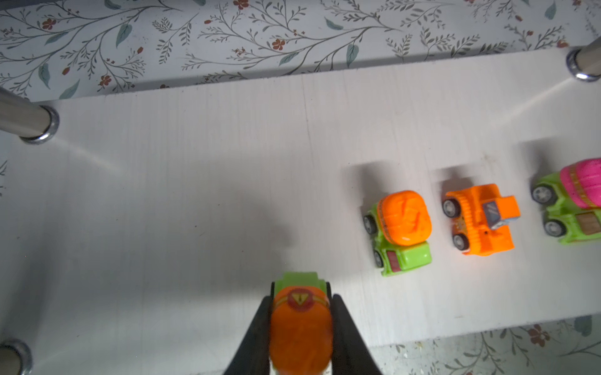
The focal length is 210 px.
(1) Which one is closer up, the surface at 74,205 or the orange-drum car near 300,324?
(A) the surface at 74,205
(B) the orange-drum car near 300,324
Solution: B
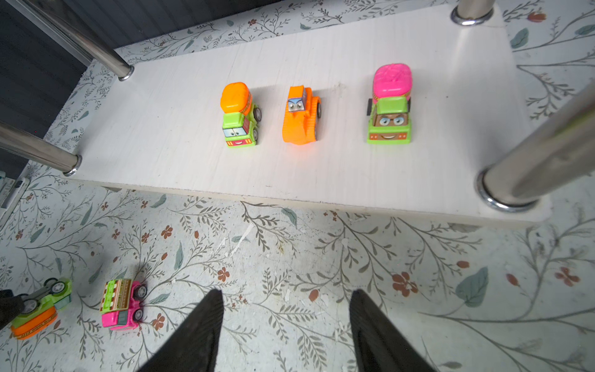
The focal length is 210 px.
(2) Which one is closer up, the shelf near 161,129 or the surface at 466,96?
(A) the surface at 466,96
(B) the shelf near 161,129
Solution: A
